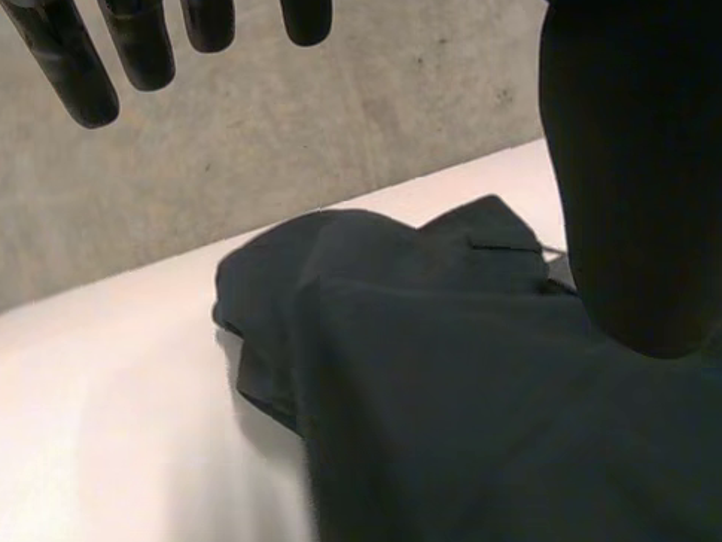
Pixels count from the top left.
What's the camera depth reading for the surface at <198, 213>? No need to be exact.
The depth is 77 centimeters.

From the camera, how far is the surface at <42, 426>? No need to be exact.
It's about 46 centimeters away.

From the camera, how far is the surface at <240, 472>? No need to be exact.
It's 36 centimeters away.

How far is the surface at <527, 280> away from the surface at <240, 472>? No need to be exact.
My estimate is 24 centimeters.

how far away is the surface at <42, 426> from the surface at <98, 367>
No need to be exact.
Best guess: 8 centimeters.

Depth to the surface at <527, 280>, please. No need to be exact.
Maybe 44 centimeters.

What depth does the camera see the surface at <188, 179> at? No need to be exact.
I'd say 75 centimeters.

